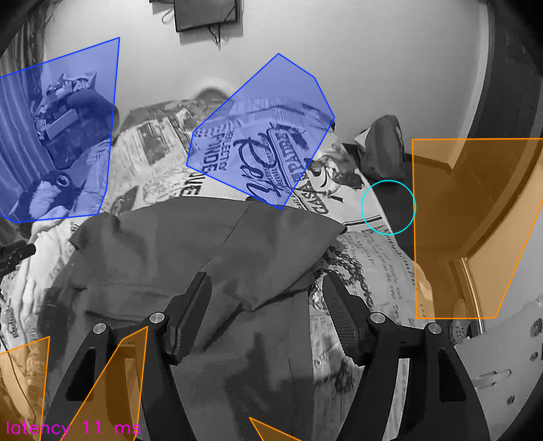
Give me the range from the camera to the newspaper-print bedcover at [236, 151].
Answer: 18.6in.
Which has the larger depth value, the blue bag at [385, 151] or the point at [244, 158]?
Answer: The blue bag at [385, 151].
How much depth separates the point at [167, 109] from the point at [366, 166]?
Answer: 25.3in.
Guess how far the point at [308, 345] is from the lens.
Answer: 8.5in.
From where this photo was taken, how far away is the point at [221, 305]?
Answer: 8.8in.
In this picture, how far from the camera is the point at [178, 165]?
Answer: 20.4in.
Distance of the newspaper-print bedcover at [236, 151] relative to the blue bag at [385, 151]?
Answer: 44.0in.
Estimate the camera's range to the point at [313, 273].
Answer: 11.5in.
